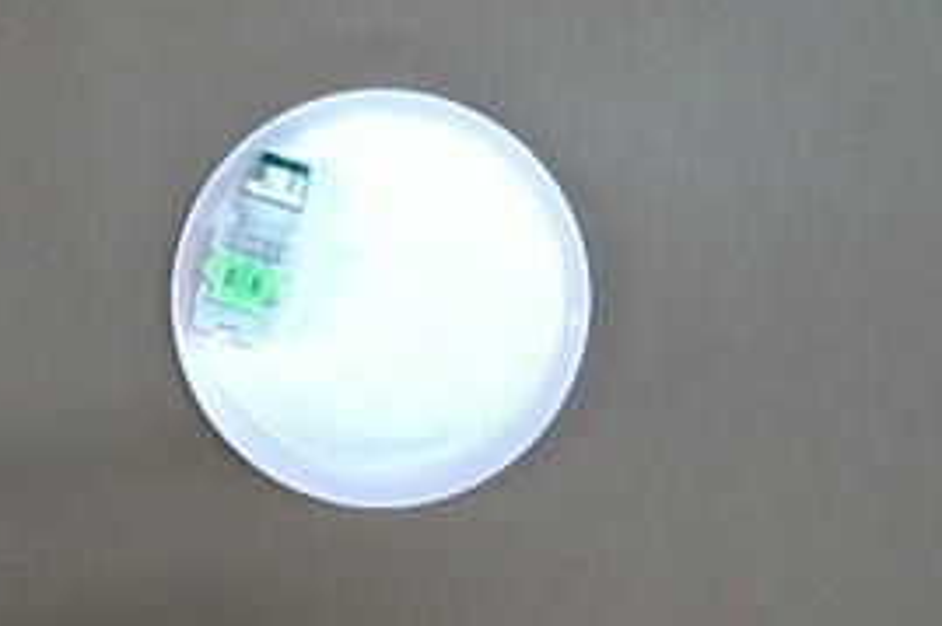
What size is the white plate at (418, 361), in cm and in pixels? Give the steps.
Real size ≈ 18.5 cm
Edges: (173, 299), (590, 299)
Apparent size = 590 − 173 = 417 px
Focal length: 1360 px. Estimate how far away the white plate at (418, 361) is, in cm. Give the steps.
Distance = focal length × real size ÷ apparent size = 1360 × 18.5 ÷ 417 = 60.3 cm
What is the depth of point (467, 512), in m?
0.62
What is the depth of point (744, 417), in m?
0.61
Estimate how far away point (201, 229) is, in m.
0.60
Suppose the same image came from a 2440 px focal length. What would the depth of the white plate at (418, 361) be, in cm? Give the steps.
Distance = focal length × real size ÷ apparent size = 2440 × 18.5 ÷ 417 = 108.2 cm
